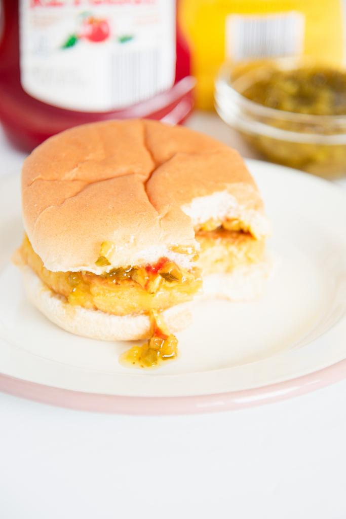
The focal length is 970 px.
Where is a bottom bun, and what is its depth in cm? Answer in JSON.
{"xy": [97, 317], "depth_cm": 38.6}
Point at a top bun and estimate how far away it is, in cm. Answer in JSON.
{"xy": [131, 192], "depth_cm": 39.6}
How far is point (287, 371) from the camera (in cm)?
35.2
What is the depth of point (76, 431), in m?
0.35
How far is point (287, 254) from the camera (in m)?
0.45
